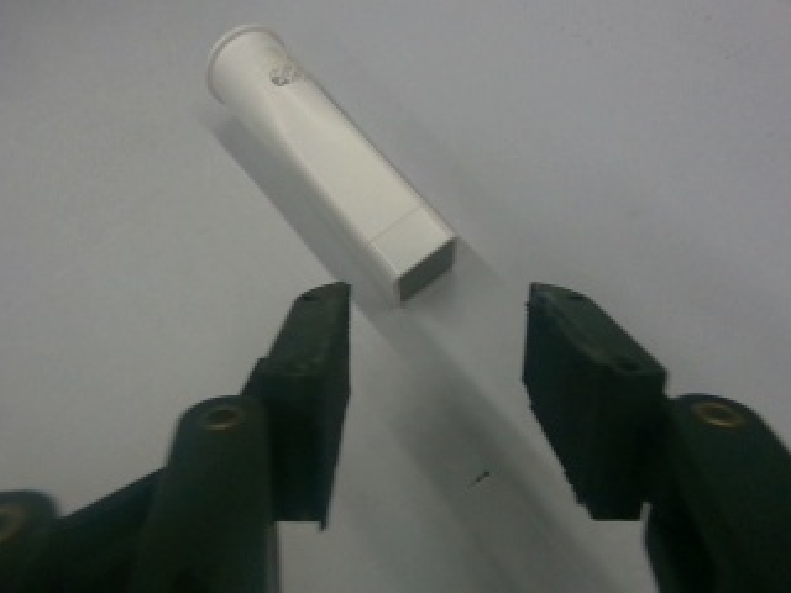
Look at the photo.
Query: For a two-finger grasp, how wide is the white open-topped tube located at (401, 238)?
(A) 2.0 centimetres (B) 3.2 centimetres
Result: A
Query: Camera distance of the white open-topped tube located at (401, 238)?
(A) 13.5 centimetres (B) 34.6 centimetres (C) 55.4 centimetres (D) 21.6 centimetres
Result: A
